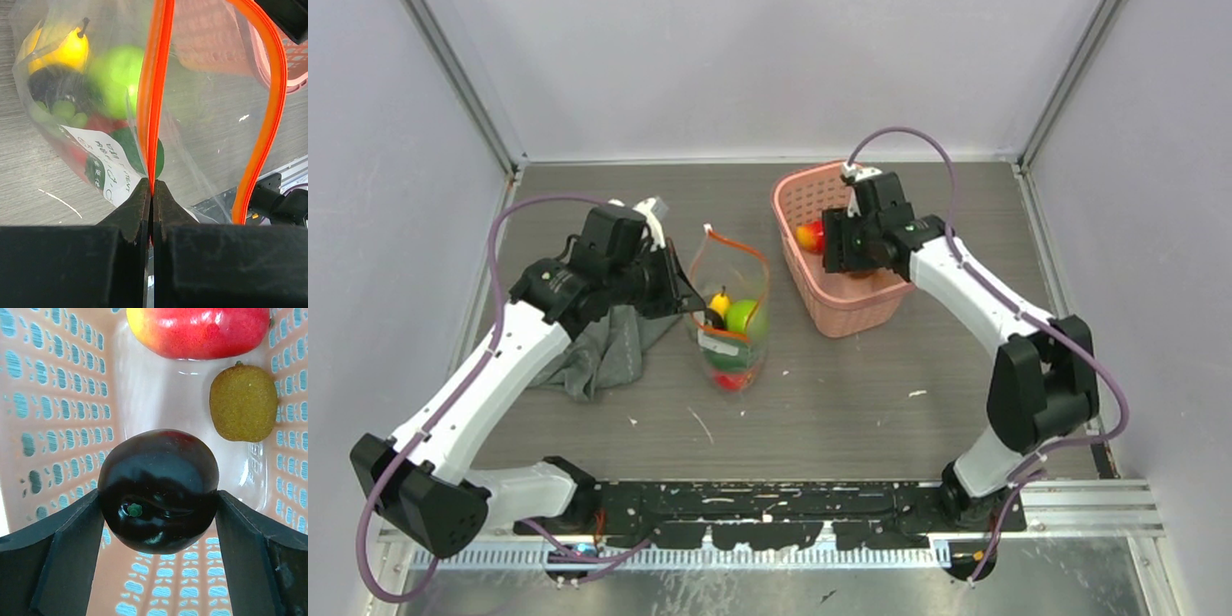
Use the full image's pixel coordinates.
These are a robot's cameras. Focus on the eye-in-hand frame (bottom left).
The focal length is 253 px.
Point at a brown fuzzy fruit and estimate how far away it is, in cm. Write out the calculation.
Location: (244, 401)
Edge pixels: (241, 441), (246, 365)
Apparent size = √((246 - 241)² + (441 - 365)²) = 76 px
True size ≈ 6.5 cm
Depth = focal length × true size / apparent size = 253 × 6.5 / 76 = 21.6 cm
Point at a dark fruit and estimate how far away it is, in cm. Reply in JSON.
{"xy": [153, 475], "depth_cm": 11.7}
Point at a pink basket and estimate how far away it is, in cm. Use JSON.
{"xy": [39, 403], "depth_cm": 15.5}
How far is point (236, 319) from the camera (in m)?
0.195
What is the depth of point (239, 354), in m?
0.223
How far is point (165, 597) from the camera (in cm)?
19.5
